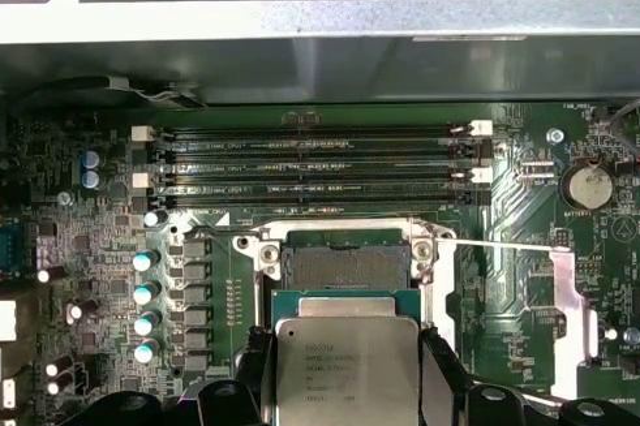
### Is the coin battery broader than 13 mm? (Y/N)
Y.

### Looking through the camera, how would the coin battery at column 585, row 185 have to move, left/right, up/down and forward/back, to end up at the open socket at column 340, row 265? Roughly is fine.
112 mm to the left, 37 mm down, 2 mm forward.

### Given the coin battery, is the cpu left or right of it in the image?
Left.

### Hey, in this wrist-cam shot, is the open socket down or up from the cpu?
Up.

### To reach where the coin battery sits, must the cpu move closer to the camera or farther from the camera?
Farther.

